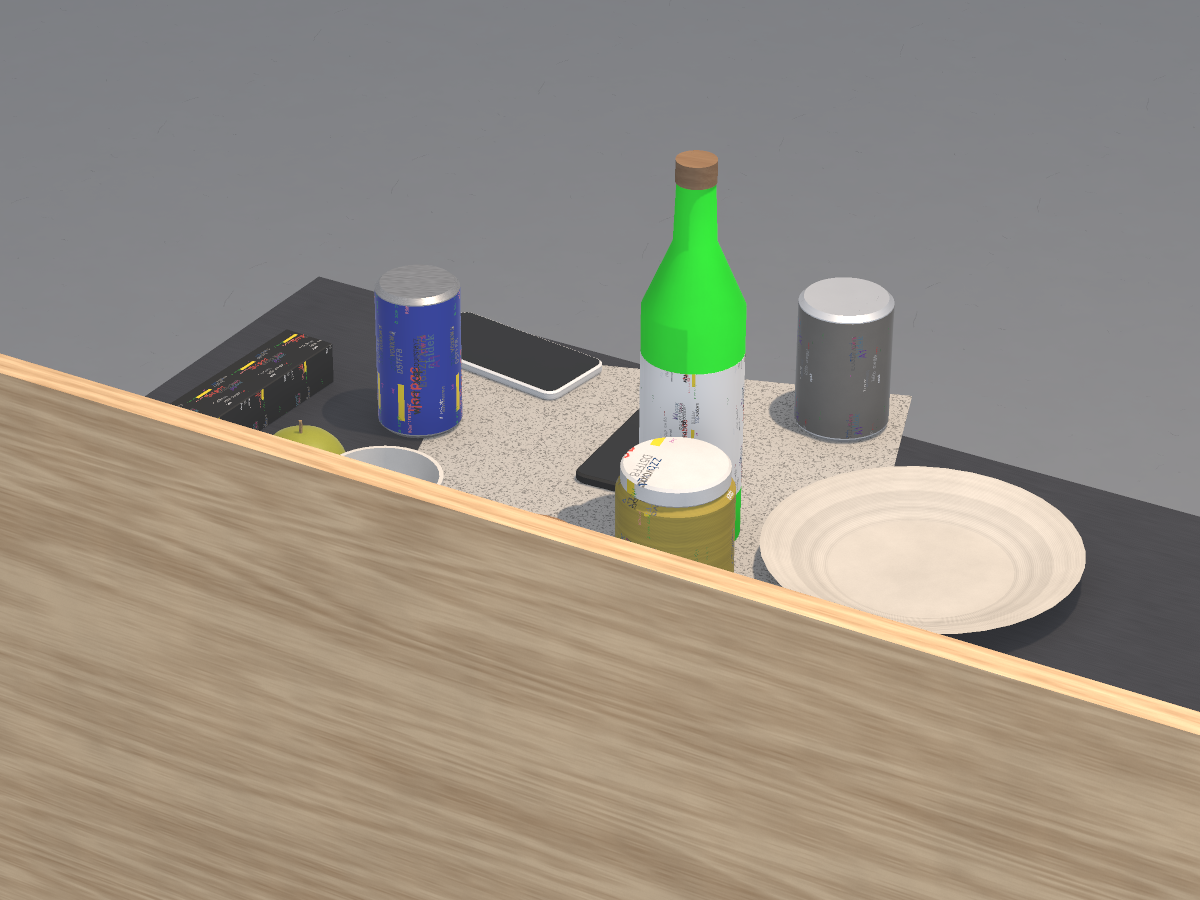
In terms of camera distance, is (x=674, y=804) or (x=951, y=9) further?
(x=951, y=9)

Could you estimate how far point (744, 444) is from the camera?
8.653ft

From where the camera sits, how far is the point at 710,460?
2.406 metres

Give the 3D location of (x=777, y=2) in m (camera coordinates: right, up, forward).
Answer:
(0.269, 0.679, 5.151)

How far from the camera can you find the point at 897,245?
442.2 centimetres

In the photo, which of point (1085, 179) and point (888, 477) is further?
point (1085, 179)

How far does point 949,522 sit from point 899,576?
0.087 m

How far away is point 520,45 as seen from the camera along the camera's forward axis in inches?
196.84

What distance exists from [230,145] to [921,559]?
7.808ft

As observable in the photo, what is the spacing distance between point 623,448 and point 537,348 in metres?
0.178

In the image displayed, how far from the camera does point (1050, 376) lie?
13.484ft

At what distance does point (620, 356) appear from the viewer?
13.614 feet

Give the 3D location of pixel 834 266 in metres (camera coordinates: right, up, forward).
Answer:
(0.302, 0.236, 4.368)

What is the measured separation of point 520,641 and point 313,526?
0.475ft

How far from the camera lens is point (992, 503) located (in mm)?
2531

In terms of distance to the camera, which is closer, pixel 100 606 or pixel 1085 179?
pixel 100 606

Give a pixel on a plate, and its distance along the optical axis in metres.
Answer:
[925,547], 2.496 metres

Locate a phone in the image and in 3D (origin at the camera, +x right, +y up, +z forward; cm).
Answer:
(522, 358), at (-6.3, 7.4, 274.2)

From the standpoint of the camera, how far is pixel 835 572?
8.087 ft
